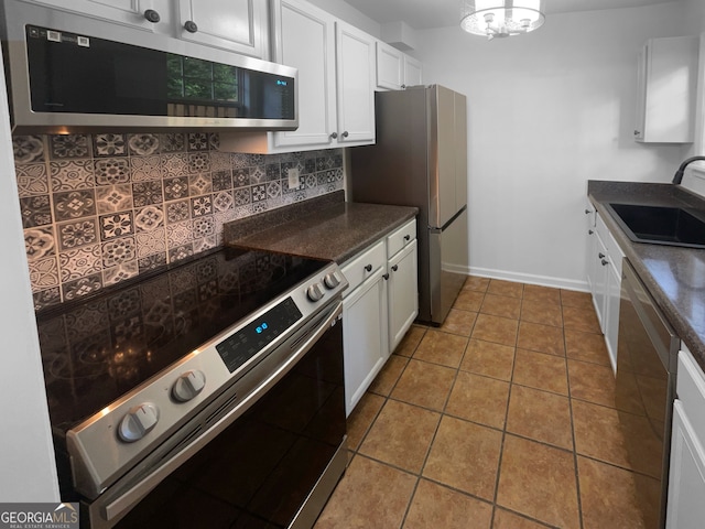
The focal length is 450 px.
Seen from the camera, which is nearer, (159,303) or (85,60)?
(85,60)

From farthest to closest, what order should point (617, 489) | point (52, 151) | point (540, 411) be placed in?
point (540, 411)
point (617, 489)
point (52, 151)

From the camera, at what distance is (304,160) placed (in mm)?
2646

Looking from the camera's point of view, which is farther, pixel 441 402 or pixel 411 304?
pixel 411 304

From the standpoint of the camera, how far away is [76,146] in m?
1.37

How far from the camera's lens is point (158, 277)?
1614 millimetres

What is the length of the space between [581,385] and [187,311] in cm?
209

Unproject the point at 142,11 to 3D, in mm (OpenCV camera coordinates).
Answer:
(-562, -678, 1203)

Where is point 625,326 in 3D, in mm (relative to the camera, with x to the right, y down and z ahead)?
(1117, 255, 1839)

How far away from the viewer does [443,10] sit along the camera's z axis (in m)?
3.24

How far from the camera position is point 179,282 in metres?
1.53

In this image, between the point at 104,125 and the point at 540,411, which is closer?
the point at 104,125

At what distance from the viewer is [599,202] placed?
2.94m

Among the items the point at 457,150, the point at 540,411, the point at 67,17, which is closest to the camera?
the point at 67,17

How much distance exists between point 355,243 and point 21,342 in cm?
147

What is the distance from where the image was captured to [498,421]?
2109 mm

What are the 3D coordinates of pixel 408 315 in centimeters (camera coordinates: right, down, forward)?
(34, 32, 278)

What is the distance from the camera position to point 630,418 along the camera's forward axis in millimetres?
1679

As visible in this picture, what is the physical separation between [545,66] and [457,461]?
10.2ft

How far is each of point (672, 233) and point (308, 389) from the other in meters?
2.46

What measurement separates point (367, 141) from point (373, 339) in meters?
1.24

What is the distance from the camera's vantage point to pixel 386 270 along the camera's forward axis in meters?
2.35

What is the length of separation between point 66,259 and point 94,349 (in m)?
0.48
